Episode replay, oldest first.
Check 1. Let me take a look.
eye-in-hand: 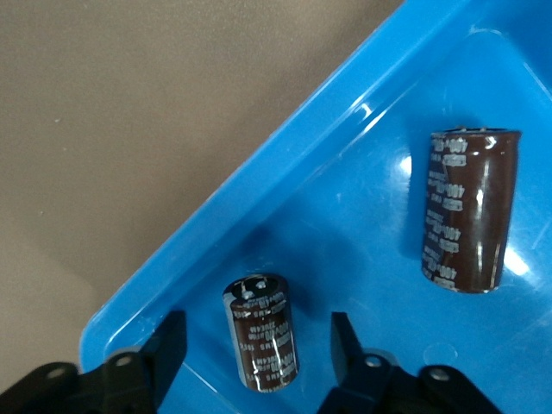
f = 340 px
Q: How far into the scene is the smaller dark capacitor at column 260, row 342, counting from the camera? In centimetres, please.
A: 14.6 cm
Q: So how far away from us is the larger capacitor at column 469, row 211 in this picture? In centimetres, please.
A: 12.1 cm
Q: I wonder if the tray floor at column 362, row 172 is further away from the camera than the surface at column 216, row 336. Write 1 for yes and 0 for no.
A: 0
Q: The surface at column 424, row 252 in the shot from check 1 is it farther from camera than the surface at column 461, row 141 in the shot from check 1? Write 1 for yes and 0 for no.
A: 1
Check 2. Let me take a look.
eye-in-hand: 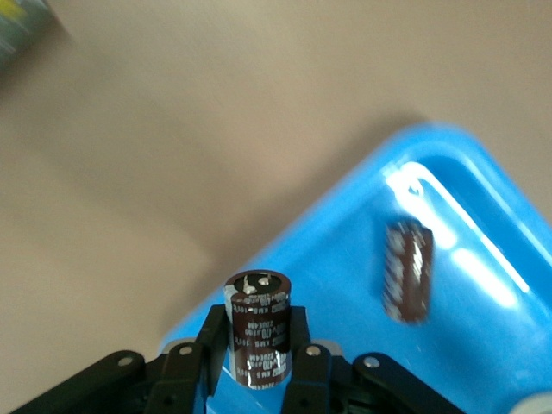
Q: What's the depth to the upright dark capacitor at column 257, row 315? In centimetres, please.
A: 13.9 cm
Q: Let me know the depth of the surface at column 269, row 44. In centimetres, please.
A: 21.3 cm
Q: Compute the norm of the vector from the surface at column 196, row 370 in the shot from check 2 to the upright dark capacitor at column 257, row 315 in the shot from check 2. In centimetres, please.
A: 3.9 cm
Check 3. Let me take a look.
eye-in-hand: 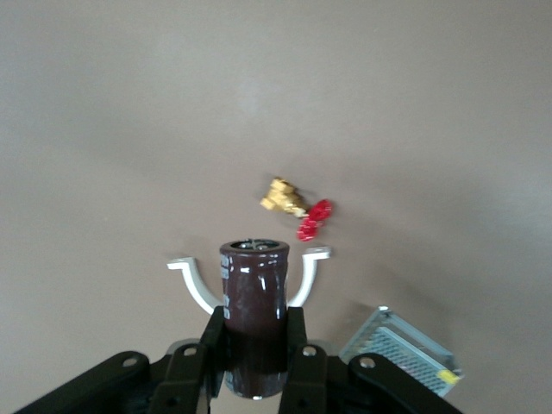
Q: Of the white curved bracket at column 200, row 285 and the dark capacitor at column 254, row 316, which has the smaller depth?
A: the dark capacitor
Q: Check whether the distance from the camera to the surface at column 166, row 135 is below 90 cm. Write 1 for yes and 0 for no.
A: 1
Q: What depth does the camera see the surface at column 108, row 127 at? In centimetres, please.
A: 41.9 cm
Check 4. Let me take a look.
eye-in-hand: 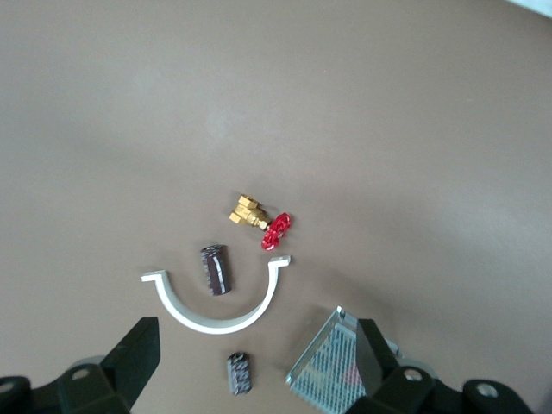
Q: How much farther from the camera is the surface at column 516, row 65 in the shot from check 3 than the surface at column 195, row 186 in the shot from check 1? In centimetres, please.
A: 15.9 cm
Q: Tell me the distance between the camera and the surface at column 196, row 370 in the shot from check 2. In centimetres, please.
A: 10.4 cm
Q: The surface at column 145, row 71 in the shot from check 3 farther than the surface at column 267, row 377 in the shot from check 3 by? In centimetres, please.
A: 25.8 cm
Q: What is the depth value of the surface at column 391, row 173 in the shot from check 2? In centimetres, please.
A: 19.3 cm
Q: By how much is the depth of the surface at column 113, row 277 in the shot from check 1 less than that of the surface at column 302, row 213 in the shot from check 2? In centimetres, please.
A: 5.8 cm
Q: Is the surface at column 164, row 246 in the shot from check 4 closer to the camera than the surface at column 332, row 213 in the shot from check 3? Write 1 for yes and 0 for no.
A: 0
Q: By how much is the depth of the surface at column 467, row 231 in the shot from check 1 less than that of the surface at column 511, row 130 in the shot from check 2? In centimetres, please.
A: 8.7 cm
